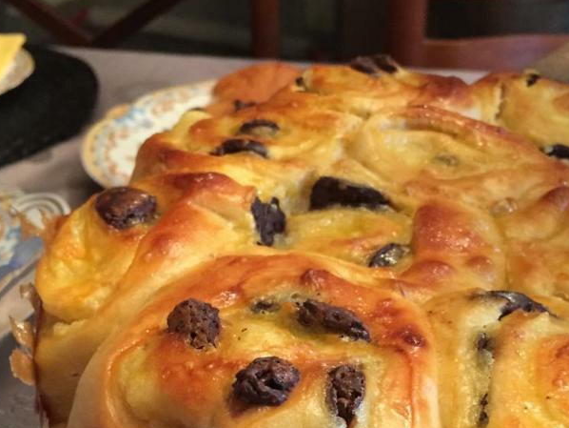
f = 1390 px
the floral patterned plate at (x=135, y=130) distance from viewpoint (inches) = 31
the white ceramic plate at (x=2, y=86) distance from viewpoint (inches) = 32
